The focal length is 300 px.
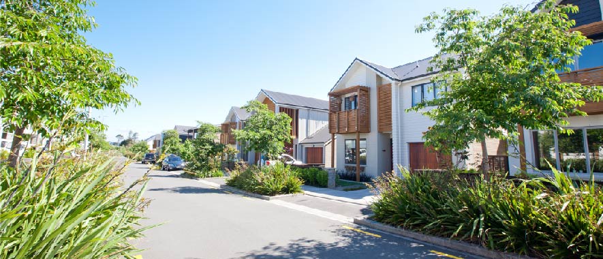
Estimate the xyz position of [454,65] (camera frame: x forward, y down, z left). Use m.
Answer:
(8.27, -1.78, -4.26)

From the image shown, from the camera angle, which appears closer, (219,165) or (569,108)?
(569,108)

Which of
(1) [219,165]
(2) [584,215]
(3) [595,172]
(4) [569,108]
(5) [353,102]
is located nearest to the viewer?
(2) [584,215]

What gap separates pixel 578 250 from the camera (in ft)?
15.0

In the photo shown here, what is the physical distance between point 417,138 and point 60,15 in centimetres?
1574

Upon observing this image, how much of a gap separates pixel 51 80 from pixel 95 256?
4382 millimetres

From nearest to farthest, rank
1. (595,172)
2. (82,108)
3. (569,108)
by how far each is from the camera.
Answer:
(82,108) → (569,108) → (595,172)

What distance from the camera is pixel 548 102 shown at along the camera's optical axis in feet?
19.5

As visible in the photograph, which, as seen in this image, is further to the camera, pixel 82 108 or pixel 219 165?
pixel 219 165

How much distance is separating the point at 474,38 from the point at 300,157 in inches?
841

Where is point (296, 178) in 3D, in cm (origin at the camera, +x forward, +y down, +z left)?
(1424, 237, 26)

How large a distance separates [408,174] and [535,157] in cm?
739

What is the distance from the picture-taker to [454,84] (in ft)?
25.9

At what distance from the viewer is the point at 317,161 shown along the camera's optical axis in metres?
25.5

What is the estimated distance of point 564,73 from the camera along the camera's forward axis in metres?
10.9

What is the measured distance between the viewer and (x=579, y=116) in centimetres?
1097

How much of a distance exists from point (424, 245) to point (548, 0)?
6.47 m

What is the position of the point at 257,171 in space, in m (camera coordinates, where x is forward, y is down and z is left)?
(15.02, 2.12, 2.21)

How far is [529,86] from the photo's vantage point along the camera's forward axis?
6.33m

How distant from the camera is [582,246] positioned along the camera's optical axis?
4.63 meters

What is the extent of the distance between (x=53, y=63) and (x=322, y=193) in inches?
437

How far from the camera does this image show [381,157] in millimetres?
18453
